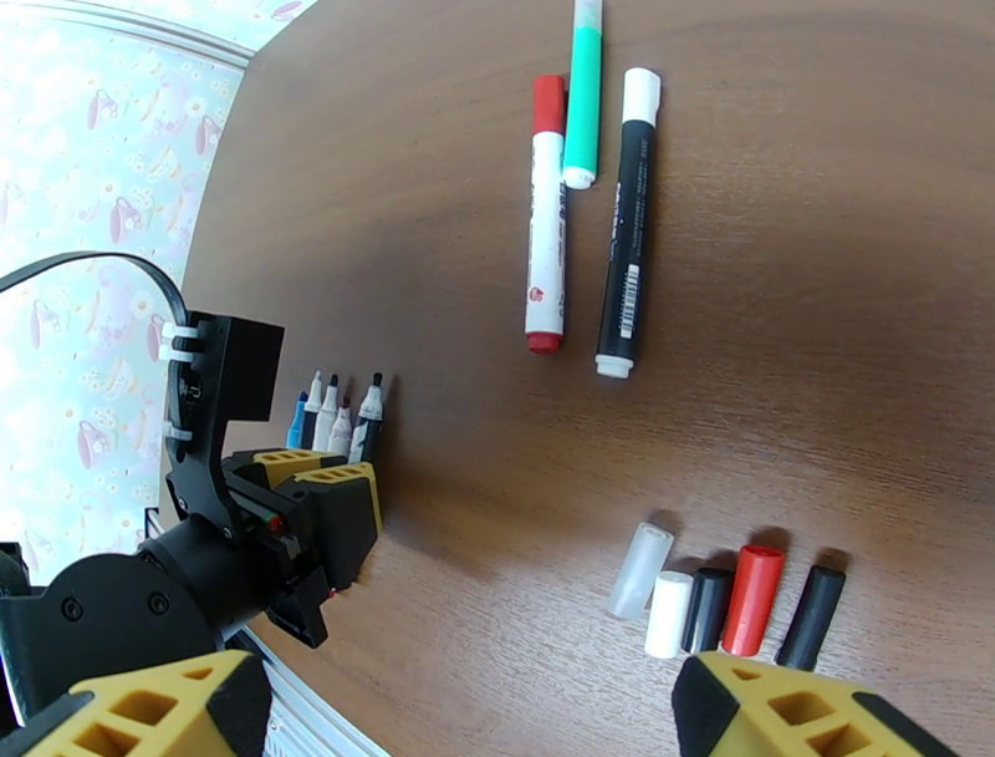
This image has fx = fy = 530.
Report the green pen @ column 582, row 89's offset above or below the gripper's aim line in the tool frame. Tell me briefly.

Go 12.8 centimeters up.

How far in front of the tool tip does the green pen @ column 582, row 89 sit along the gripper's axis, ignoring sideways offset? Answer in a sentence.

To be level with the green pen @ column 582, row 89, the gripper must still advance 20.2 centimeters.

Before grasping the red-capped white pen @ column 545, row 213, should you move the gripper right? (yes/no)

yes

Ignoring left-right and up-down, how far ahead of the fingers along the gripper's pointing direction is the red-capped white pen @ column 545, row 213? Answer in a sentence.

Projected onto the approach axis, the distance from the fingertips to the red-capped white pen @ column 545, row 213 comes to 17.9 centimeters.

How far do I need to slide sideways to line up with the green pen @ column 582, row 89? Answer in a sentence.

The off-center distance of the green pen @ column 582, row 89 from the gripper centerline is 4.5 centimeters right.

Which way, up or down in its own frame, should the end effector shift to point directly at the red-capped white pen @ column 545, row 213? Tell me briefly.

You'd move up.

